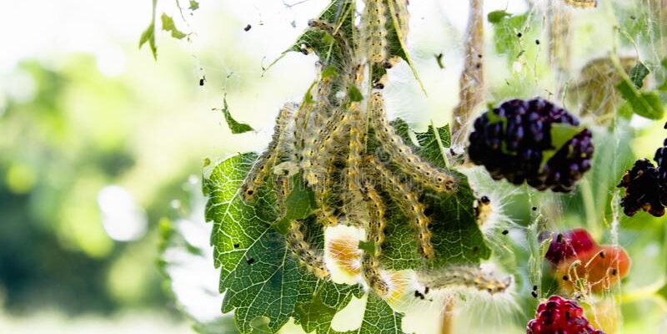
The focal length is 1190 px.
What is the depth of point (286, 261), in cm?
26.6
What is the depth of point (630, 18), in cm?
31.5
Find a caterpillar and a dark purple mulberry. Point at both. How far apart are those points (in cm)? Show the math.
Caterpillar: at (376, 240), depth: about 24.9 cm
Dark purple mulberry: at (528, 144), depth: about 22.3 cm
Offset in the image plane: about 3.4 cm
Depth offset = 24.9 - 22.3 = 2.6 cm
Total distance = sqrt(offset in the image plane^2 + depth offset^2) = sqrt(3.4^2 + 2.6^2) = 4.3 cm
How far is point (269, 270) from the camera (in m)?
0.268
